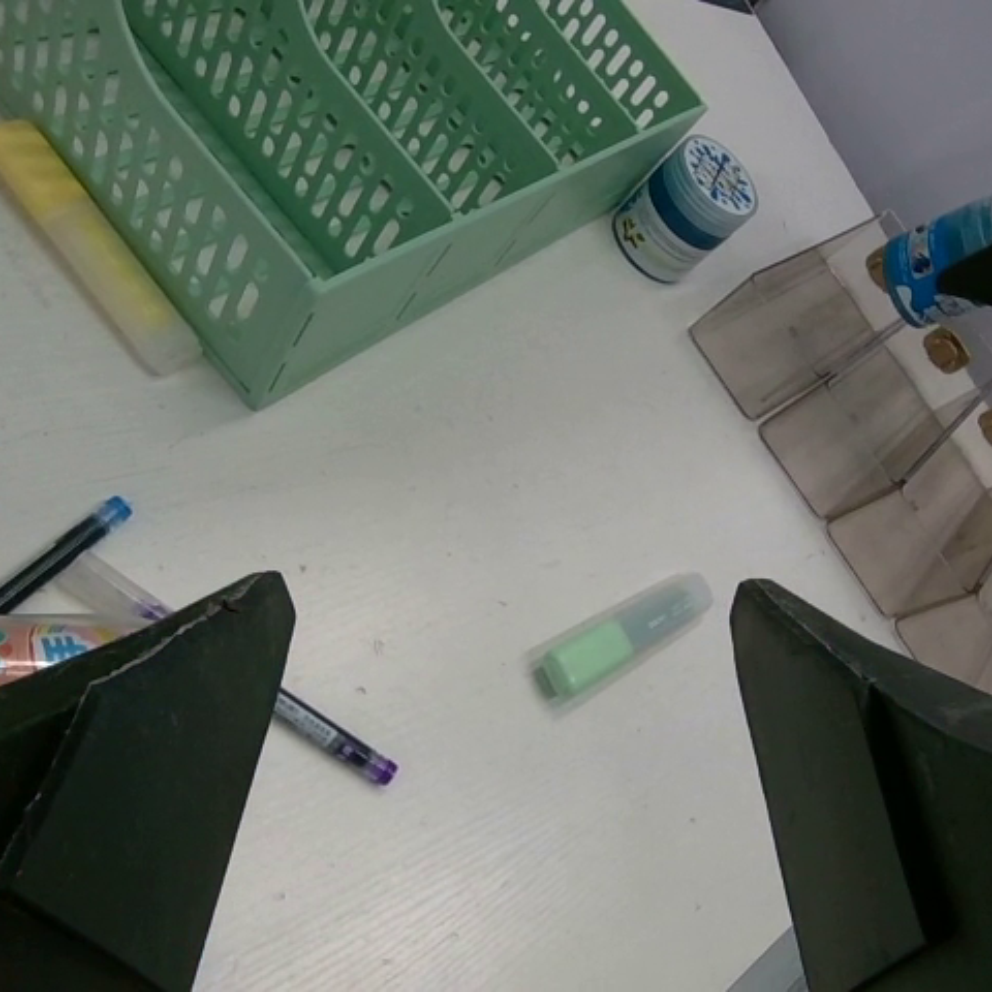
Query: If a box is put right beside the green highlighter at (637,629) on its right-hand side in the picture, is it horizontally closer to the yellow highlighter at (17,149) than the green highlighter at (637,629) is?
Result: No.
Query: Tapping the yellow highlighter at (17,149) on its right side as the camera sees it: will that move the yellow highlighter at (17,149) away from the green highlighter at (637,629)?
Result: Yes.
